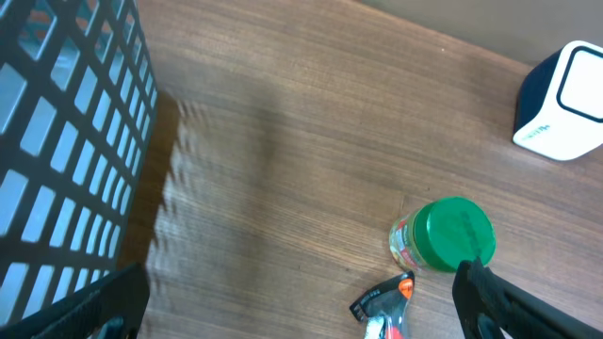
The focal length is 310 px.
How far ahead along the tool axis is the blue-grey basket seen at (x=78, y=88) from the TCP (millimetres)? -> 101
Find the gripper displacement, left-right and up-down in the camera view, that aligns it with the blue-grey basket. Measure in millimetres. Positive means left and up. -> (124, 39)
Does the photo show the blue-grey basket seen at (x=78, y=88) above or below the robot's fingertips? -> above
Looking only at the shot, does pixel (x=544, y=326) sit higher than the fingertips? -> no
